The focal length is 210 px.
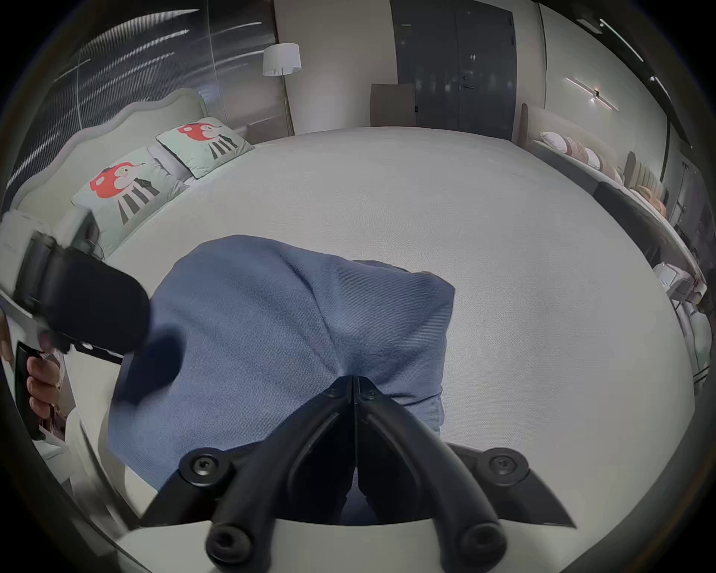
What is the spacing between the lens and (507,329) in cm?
13.2

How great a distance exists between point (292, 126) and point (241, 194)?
2.580 meters

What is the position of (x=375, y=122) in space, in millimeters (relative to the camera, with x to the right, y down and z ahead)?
(145, -1361, 1408)

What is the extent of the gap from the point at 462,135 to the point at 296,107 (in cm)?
227.7

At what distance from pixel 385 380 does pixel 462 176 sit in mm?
388

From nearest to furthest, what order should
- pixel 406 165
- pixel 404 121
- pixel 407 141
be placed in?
pixel 406 165 → pixel 407 141 → pixel 404 121

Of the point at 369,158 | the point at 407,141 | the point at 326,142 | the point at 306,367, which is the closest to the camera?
the point at 306,367

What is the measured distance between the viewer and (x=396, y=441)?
0.061 meters

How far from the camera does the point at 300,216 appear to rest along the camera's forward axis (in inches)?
10.22

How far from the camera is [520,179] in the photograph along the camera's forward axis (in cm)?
34.3

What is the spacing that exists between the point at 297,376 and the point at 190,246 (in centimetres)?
28.9

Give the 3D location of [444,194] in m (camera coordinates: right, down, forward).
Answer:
(0.127, -0.137, 0.276)

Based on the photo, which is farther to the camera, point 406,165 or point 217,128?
point 217,128

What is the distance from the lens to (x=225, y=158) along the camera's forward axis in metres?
0.771

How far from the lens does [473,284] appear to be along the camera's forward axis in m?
0.161

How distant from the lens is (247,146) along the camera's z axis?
88.1 cm

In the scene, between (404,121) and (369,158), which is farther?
(404,121)

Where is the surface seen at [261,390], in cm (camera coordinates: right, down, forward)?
(-5.8, 6.2, 11.0)

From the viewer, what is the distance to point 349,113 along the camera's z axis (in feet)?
6.421

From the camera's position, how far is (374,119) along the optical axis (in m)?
1.395

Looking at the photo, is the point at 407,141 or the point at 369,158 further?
the point at 407,141

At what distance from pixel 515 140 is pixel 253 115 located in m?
3.061

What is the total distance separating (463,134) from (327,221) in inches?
41.13
